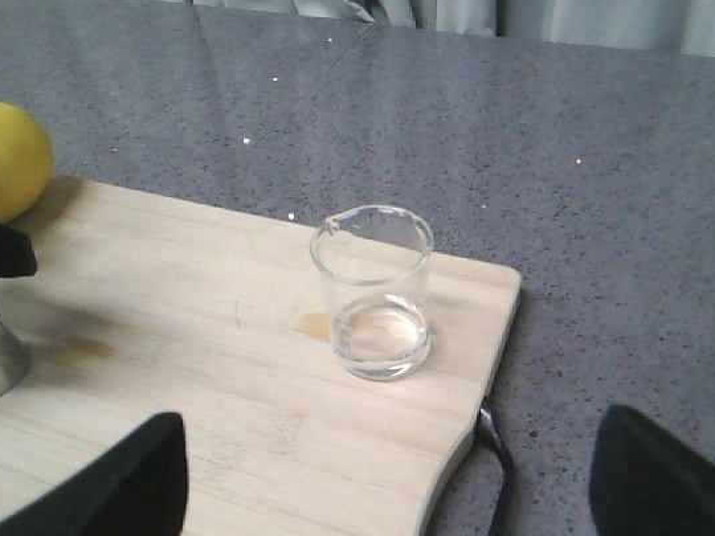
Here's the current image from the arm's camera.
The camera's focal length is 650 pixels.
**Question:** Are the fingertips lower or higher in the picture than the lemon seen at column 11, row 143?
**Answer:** Lower.

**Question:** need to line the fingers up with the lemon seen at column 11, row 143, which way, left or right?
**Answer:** Left.

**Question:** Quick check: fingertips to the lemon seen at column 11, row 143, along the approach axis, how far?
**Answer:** 0.25 meters.

